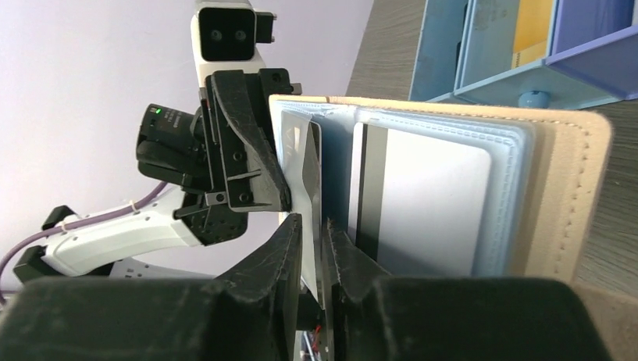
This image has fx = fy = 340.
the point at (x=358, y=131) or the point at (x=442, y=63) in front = the point at (x=358, y=131)
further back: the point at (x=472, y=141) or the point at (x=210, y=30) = the point at (x=210, y=30)
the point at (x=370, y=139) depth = 0.118 meters
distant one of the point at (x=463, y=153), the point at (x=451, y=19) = the point at (x=451, y=19)
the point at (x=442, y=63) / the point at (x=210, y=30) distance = 0.229 meters
